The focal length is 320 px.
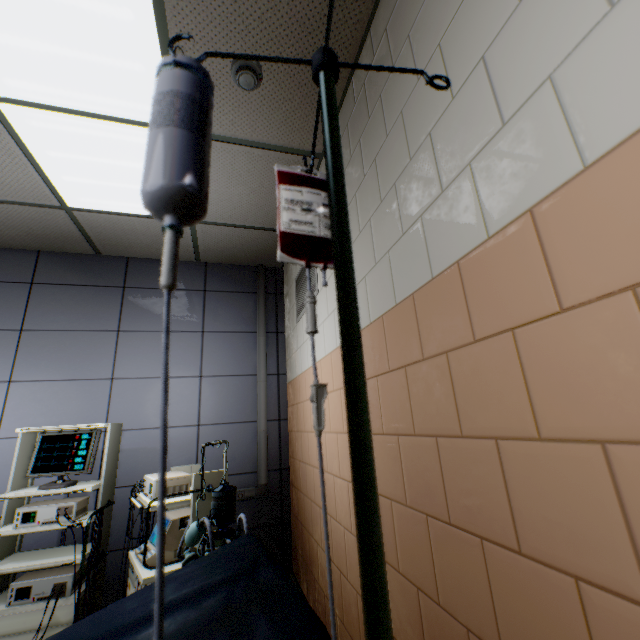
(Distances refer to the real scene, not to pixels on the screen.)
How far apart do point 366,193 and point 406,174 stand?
386mm

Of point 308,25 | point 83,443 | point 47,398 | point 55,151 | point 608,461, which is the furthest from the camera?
point 47,398

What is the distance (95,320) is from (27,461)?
4.44 ft

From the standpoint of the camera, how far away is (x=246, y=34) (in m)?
1.61

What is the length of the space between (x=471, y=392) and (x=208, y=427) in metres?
2.94

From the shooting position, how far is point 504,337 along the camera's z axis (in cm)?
79

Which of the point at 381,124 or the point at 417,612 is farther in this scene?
the point at 381,124

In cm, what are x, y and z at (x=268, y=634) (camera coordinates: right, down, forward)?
(-11, 67, 68)

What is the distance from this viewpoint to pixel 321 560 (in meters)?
2.18

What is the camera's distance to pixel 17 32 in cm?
154

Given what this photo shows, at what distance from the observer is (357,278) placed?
170cm

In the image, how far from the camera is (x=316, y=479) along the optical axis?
7.72ft

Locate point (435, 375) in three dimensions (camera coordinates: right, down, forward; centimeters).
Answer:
(38, 18, 105)

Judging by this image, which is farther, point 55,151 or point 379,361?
point 55,151

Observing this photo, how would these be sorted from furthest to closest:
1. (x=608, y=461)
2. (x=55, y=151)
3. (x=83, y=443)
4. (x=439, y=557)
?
(x=83, y=443) → (x=55, y=151) → (x=439, y=557) → (x=608, y=461)

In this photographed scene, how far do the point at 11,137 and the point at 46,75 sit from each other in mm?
633

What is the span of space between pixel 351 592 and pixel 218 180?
284 cm

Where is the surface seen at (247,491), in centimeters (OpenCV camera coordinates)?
(-70, 166, 310)

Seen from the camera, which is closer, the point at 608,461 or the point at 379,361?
the point at 608,461

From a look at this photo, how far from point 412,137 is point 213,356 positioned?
2905 mm

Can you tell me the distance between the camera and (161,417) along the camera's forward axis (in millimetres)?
216

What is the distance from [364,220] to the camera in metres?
1.63

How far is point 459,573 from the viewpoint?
920mm
